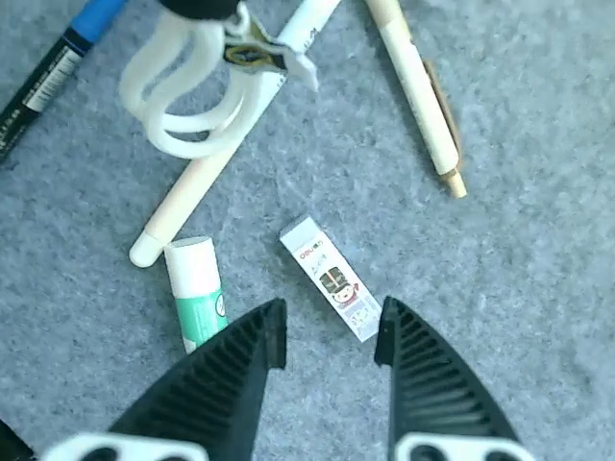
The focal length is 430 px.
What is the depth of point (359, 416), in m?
0.21
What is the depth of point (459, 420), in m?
0.08
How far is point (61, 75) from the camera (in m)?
0.17
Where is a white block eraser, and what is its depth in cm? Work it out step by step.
Position in the image: (326, 272)
Endpoints: (319, 289), (350, 265)
Apparent span = sqrt((350 - 319)^2 + (289 - 265)^2) = 39 px
Physical span ≈ 1.7 cm
Depth = focal length * physical span / apparent span = 430 * 1.7 / 39 = 18.7 cm
